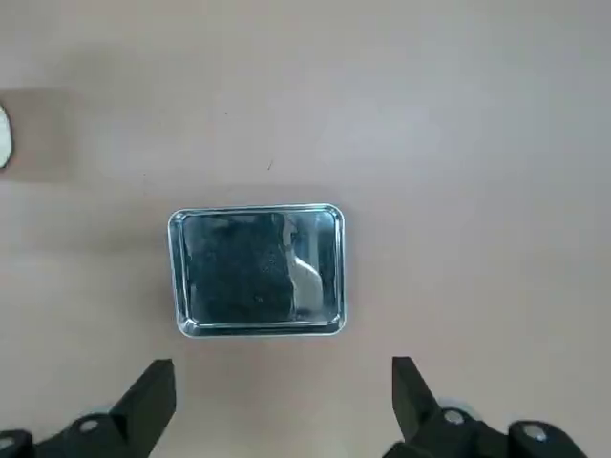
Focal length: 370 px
distance camera the point at (178, 74)
542 mm
Estimate the distance from the camera to the point at (506, 159).
546 mm
What's the spatial distance between the point at (513, 347) and the point at (178, 74)?
669 mm
At what distance from the camera does the point at (513, 347) appear?
588 mm
